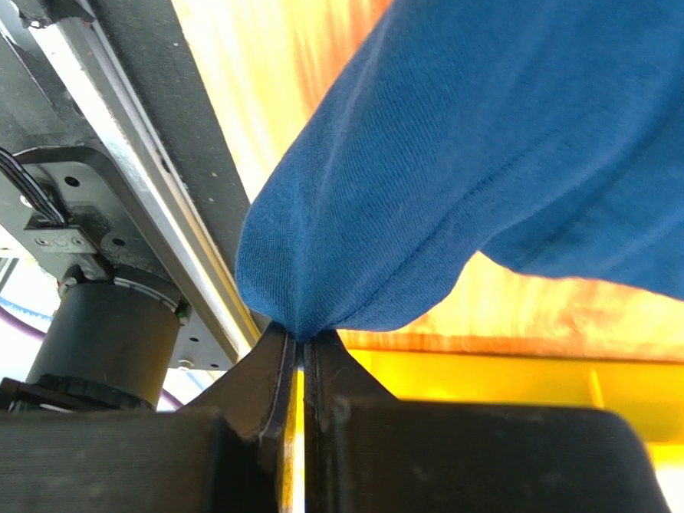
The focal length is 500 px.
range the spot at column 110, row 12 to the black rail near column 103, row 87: 2.5 centimetres
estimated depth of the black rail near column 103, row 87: 16.6 centimetres
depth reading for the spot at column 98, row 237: 23.4 centimetres
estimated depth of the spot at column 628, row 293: 24.3 centimetres
